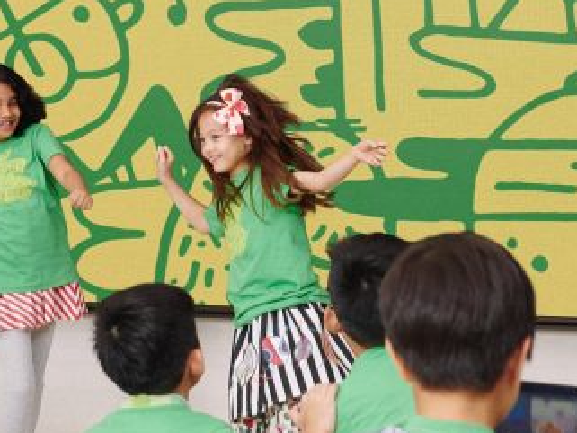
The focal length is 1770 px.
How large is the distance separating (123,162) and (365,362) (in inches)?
123

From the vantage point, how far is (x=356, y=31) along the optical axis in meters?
5.44

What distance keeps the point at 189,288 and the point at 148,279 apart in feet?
0.48

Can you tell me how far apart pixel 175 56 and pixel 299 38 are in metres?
0.44

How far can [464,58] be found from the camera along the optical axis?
5.34 meters

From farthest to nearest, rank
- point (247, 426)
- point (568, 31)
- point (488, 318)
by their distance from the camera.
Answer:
point (568, 31)
point (247, 426)
point (488, 318)

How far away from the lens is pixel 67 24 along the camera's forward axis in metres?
5.82

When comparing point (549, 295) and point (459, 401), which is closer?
point (459, 401)

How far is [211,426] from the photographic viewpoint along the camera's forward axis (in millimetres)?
2632

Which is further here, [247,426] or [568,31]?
[568,31]

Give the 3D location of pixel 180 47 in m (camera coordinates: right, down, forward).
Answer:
(-0.35, -0.54, 5.67)

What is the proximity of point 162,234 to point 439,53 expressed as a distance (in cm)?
110

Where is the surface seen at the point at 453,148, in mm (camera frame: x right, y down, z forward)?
(500, -207, 5381)

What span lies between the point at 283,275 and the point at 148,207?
5.61 ft

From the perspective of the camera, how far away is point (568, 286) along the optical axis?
5299mm

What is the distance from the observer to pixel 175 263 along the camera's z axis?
5746 millimetres

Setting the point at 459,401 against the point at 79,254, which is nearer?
the point at 459,401

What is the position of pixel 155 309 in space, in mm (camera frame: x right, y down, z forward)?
(-205, 144, 2730)

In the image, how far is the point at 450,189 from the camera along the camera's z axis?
539 cm

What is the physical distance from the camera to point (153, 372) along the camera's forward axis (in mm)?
2694

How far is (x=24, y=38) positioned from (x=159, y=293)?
3.28m

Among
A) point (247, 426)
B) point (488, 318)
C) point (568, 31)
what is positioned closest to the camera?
point (488, 318)

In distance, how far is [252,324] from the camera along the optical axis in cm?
419
